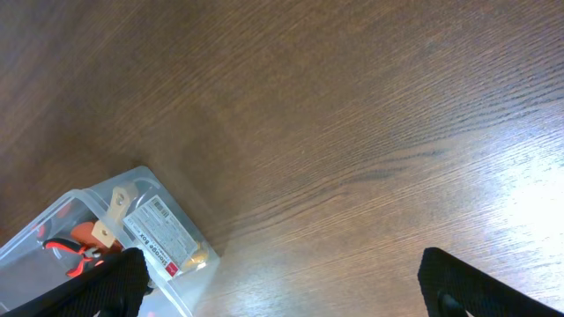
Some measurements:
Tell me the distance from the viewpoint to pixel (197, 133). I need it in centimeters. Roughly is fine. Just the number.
32

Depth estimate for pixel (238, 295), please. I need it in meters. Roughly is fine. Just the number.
0.40

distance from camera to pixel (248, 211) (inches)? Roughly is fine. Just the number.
14

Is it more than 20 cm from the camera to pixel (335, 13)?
Yes

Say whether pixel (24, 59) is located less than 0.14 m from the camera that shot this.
No

